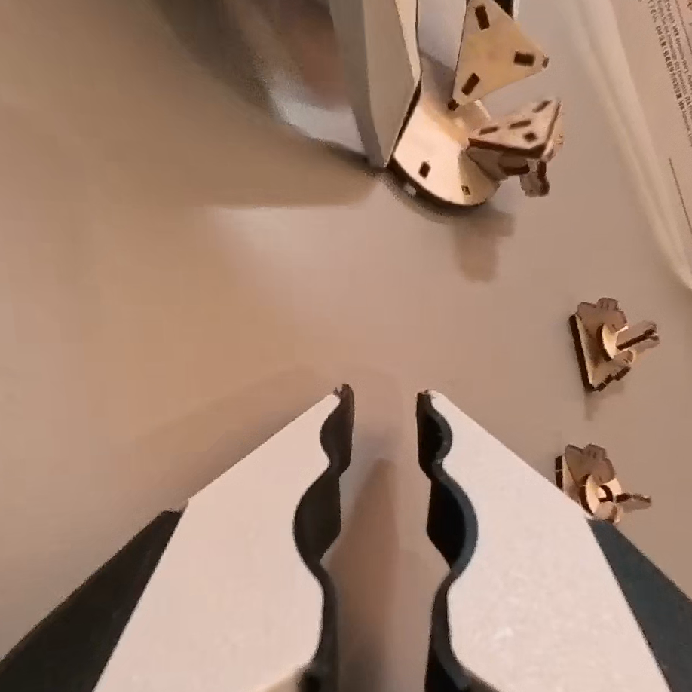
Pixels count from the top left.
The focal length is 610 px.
[request] Less than 6 in from the camera: is that where the spot at pixel (314, 620) is? Yes or no?
[reply] Yes.
[request] Kindly provide the distance between the spot at pixel (556, 669) and the spot at pixel (627, 270). Reply in plain English.
[reply] The distance separating the spot at pixel (556, 669) and the spot at pixel (627, 270) is roughly 8.4 in.
[request] So how far away from us is the spot at pixel (556, 669) in this picture? Reply in plain English.
[reply] Relative to the camera, the spot at pixel (556, 669) sits at a depth of 2.5 in.
